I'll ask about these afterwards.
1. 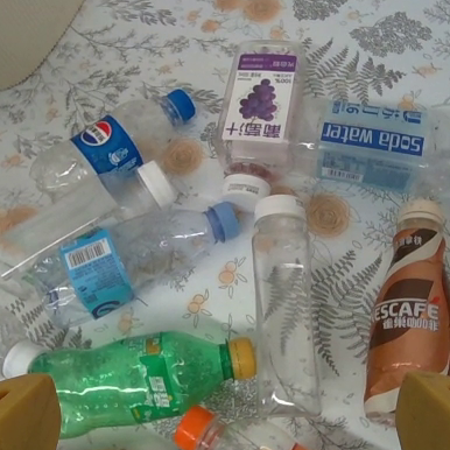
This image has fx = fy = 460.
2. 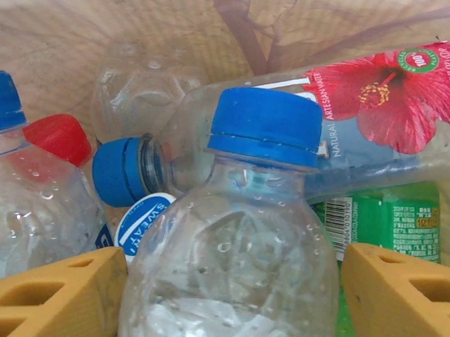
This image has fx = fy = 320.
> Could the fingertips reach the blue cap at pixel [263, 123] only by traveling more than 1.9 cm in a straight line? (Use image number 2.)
yes
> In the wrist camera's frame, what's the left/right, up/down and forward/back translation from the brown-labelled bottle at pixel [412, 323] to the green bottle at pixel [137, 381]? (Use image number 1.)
left: 18.0 cm, down: 4.4 cm, forward: 2.0 cm
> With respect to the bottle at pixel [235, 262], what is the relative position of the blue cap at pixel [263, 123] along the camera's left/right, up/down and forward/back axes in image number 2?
right: 0.7 cm, up: 3.1 cm, forward: 1.0 cm
